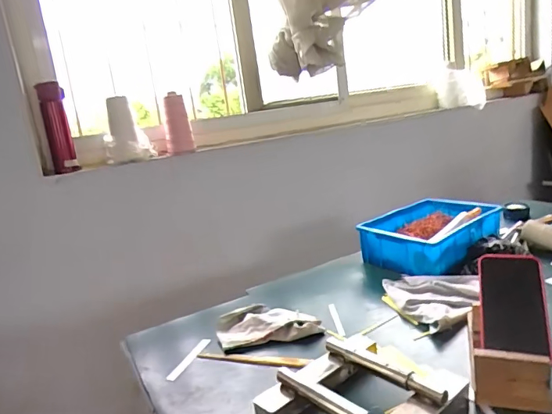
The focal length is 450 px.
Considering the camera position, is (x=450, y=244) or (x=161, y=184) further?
(x=161, y=184)

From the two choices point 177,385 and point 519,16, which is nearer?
point 177,385

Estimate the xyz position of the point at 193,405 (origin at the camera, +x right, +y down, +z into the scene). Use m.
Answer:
(-0.110, 0.263, 0.593)

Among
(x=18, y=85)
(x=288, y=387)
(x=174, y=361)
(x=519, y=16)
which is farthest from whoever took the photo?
(x=519, y=16)

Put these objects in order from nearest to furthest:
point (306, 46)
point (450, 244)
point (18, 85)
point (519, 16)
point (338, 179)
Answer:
point (450, 244) < point (18, 85) < point (306, 46) < point (338, 179) < point (519, 16)

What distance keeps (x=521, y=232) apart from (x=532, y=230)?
0.03 m

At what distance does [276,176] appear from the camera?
132.0cm

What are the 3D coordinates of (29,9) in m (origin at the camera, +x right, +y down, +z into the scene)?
(-0.511, -0.409, 0.925)

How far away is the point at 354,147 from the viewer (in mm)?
1315

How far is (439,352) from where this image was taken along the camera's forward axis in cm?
67.2

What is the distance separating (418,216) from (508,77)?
1.11m

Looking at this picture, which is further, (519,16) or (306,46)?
(519,16)

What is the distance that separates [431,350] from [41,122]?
94.7 cm

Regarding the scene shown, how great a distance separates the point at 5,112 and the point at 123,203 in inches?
18.05

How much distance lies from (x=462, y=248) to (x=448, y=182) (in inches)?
25.96

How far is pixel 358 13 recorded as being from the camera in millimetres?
1398

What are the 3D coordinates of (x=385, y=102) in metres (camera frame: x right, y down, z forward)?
(0.382, -0.363, 1.553)

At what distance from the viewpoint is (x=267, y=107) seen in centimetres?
139.5

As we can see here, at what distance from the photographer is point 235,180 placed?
130.8 centimetres

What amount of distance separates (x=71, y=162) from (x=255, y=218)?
0.55m

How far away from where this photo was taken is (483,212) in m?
0.97

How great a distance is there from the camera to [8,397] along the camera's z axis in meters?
1.33

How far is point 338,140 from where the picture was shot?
1294mm
